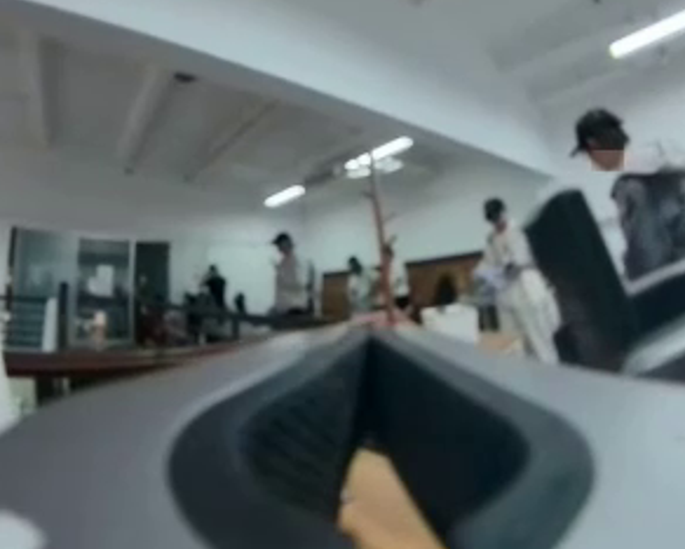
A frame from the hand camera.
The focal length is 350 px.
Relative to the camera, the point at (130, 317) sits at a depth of 680.1 cm.
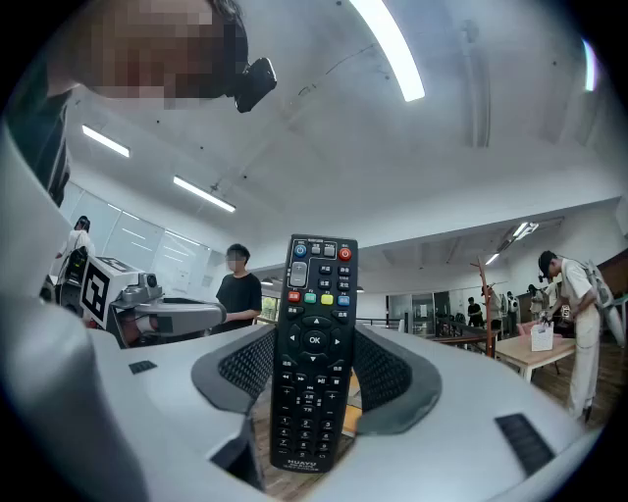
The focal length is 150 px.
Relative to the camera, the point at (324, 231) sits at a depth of 269.9 cm.
